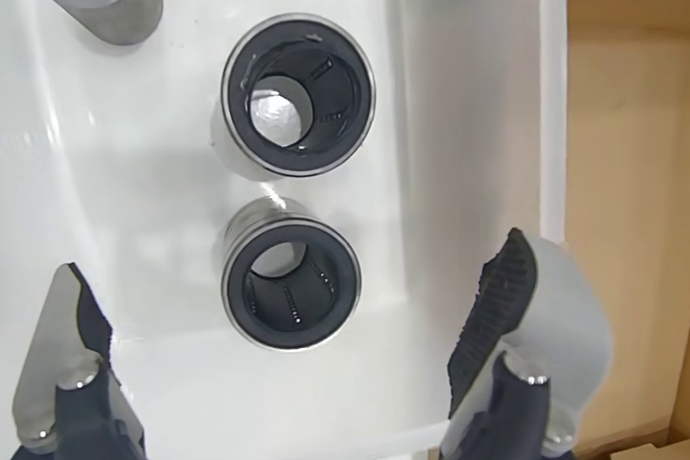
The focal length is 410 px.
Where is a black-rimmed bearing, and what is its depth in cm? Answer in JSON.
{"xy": [312, 52], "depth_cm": 13.6}
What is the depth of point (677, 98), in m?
0.234
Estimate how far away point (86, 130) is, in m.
0.189
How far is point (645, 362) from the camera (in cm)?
27.6
